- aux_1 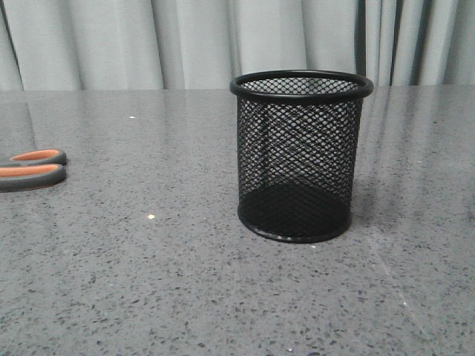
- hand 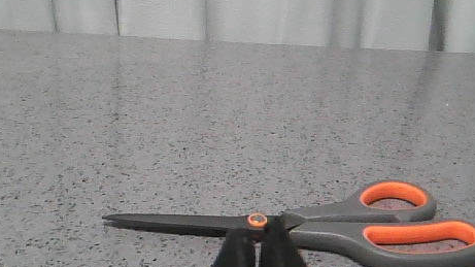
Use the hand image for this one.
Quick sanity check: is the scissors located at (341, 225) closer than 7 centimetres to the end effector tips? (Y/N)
N
